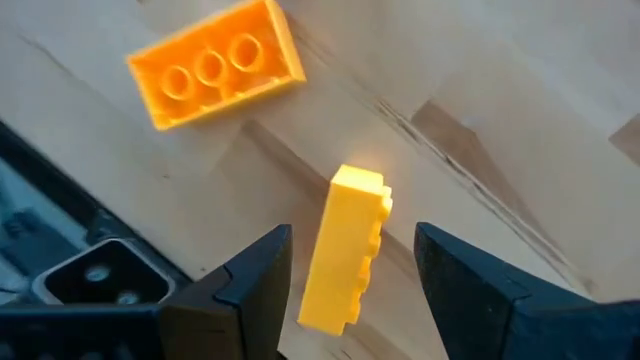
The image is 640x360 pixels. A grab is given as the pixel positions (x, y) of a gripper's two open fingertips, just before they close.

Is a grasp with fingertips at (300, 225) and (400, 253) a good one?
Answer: Yes

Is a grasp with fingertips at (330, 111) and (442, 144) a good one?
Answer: No

